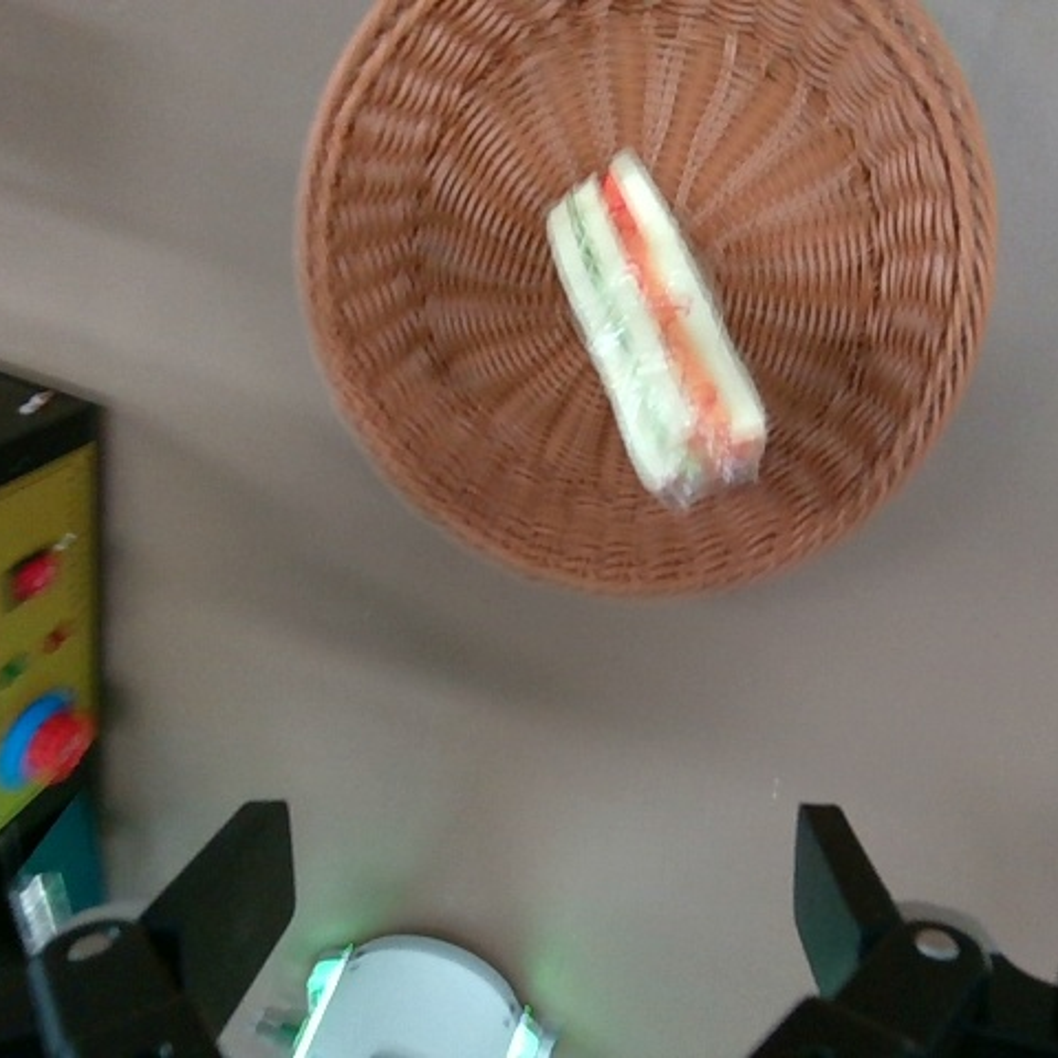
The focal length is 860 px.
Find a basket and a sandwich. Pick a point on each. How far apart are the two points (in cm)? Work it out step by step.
Basket: at (435, 265), depth ≈ 40.9 cm
Sandwich: at (651, 355), depth ≈ 32.4 cm
Difference in the image plane ≈ 11.8 cm
Depth difference = 40.9 - 32.4 = 8.5 cm
Distance = √(difference in the image plane² + depth difference²) = √(11.8² + 8.5²) = 14.5 cm
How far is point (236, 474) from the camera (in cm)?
49.5
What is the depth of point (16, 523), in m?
0.442
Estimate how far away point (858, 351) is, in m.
0.396
